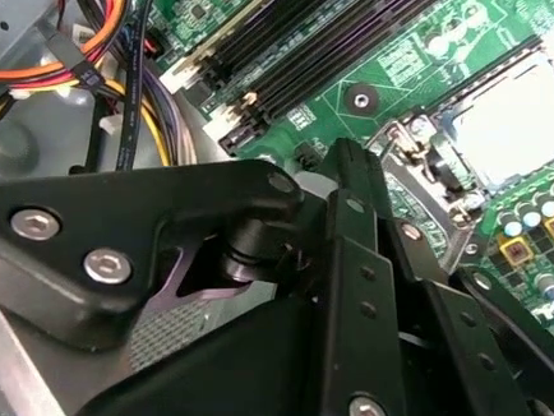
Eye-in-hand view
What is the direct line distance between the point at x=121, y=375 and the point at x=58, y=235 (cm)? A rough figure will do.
2 cm.

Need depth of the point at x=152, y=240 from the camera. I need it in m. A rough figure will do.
0.08 m.

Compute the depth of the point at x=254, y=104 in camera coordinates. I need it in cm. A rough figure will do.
17 cm.

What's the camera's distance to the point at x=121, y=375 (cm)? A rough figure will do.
7 cm.

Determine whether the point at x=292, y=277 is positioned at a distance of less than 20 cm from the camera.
Yes.

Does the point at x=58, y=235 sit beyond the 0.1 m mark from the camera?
No.

